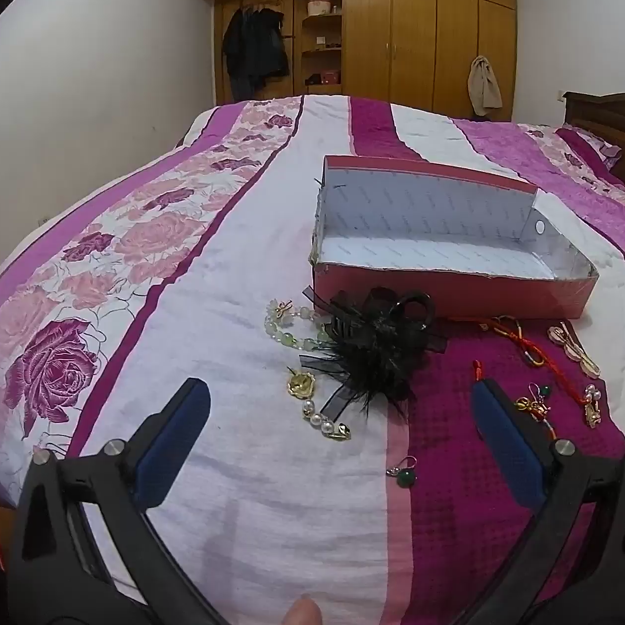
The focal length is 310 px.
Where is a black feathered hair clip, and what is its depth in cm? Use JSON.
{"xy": [375, 347], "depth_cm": 16.9}
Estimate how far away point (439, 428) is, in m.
0.156
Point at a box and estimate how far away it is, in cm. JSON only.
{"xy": [463, 237], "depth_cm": 34.8}
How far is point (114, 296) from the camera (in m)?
0.235
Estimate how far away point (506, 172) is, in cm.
67.5
